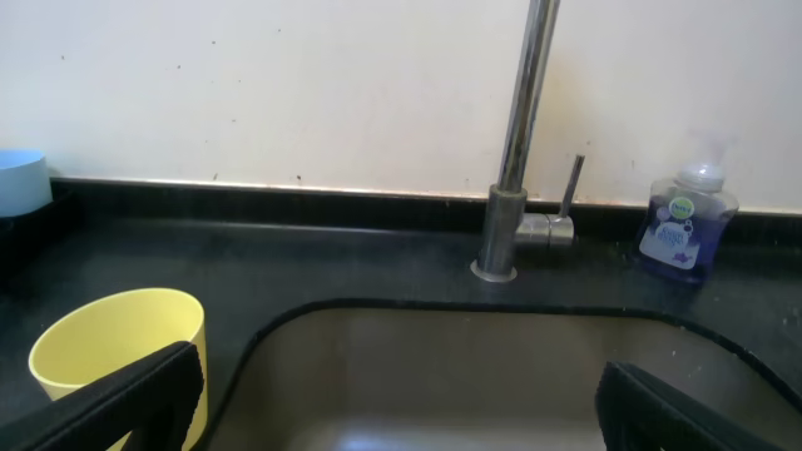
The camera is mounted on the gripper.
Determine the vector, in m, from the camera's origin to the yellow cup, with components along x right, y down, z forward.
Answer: (-0.167, 0.059, 0.246)
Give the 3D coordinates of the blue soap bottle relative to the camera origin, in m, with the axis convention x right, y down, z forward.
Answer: (0.303, -0.022, 0.420)
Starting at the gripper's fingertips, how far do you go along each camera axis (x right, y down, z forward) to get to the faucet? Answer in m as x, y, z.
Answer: (0.114, -0.037, 0.309)
